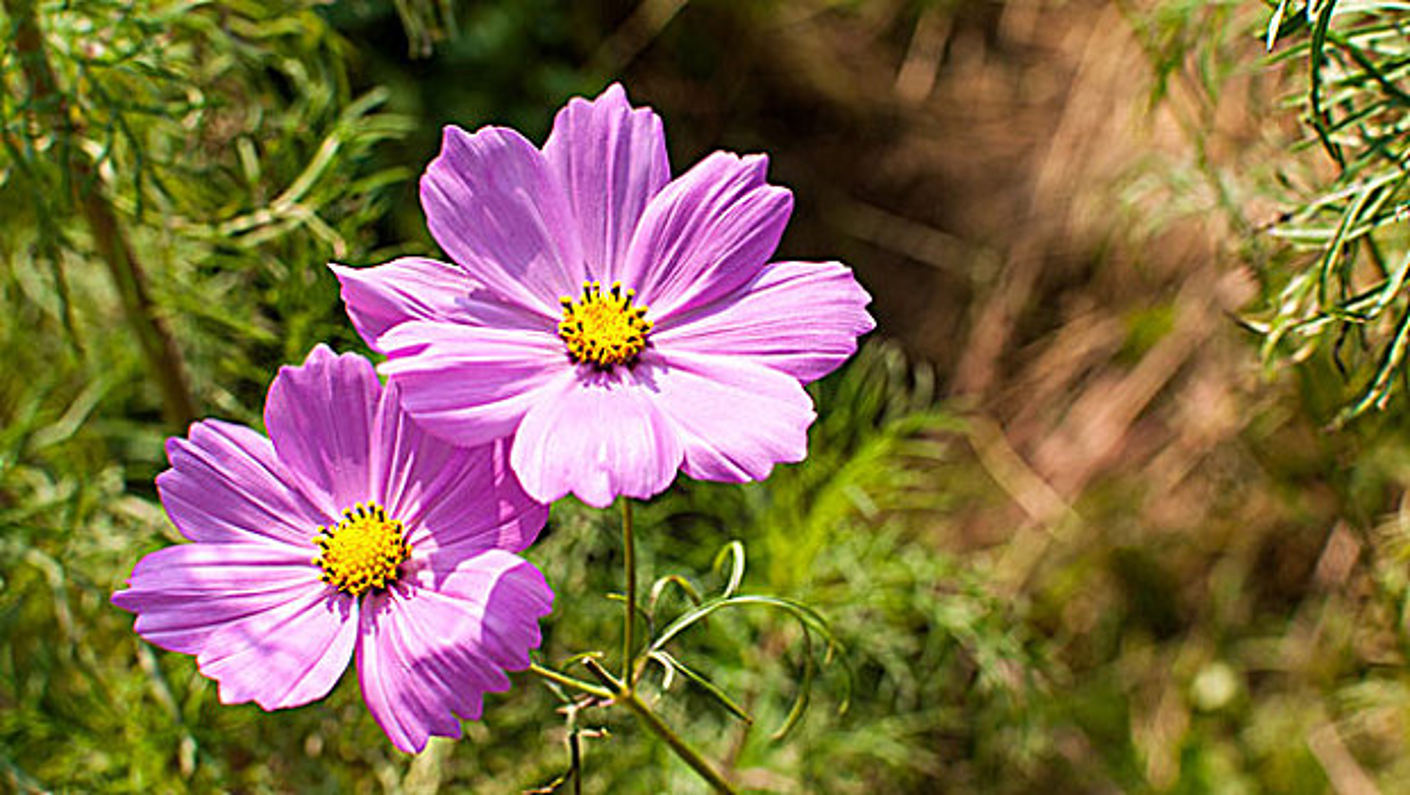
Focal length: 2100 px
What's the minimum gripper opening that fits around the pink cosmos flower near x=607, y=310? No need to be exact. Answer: ~0.07 m
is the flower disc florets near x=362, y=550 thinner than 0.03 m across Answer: yes
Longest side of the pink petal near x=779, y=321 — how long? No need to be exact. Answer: ~0.03 m
